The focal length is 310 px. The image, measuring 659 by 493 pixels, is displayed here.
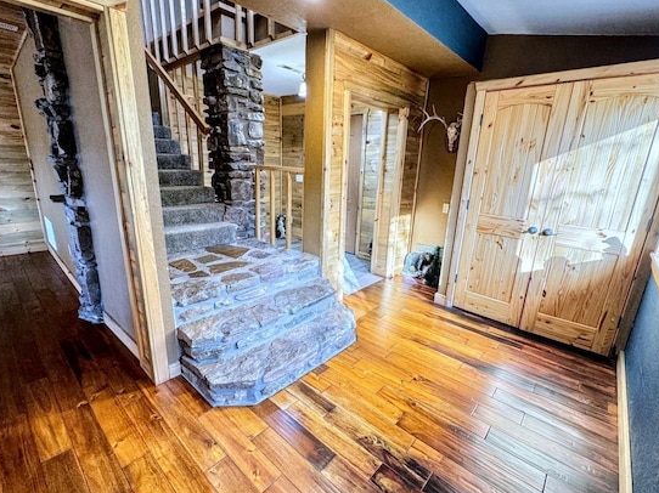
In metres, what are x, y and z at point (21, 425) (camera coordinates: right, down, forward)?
(-1.63, 0.95, 1.65)

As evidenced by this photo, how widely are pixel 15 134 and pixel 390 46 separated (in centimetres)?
502

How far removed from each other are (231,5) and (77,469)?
3.71 metres

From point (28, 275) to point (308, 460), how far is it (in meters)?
4.16

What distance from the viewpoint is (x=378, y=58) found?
2.83 metres

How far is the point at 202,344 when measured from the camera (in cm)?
193

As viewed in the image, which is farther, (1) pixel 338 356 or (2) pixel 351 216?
(2) pixel 351 216

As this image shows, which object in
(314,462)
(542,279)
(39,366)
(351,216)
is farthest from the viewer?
(351,216)

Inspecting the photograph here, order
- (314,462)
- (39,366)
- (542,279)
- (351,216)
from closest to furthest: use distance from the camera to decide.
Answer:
(314,462) < (39,366) < (542,279) < (351,216)

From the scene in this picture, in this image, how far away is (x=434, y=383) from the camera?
2.08 m

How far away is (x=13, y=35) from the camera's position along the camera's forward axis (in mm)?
3111

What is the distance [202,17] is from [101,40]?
6.73ft

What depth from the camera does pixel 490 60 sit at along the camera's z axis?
3.08m

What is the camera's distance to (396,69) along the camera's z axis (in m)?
3.07

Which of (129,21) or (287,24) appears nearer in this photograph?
(129,21)

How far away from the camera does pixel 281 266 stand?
263 cm

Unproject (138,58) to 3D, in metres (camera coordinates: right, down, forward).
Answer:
(-0.95, -0.93, 1.57)

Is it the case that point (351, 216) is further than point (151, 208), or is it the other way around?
point (351, 216)

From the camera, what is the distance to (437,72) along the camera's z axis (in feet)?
10.7

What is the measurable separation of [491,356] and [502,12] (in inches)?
107

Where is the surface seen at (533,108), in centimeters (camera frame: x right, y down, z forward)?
(161, -108, 244)

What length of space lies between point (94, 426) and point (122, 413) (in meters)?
0.13

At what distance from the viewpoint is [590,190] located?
227 centimetres
